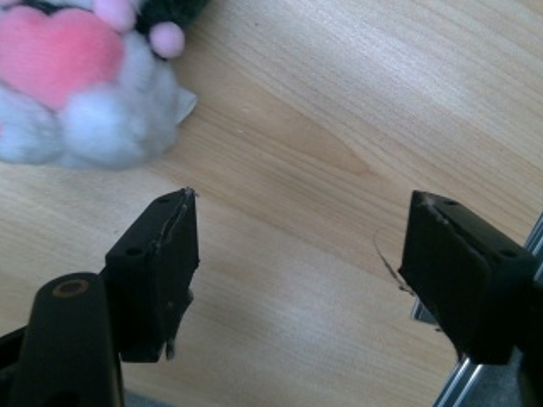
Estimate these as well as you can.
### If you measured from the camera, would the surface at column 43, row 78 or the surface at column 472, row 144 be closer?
surface at column 43, row 78

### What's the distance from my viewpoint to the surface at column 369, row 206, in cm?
15.6

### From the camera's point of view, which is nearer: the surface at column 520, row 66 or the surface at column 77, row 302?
surface at column 77, row 302

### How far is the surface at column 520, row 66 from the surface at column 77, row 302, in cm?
18.2

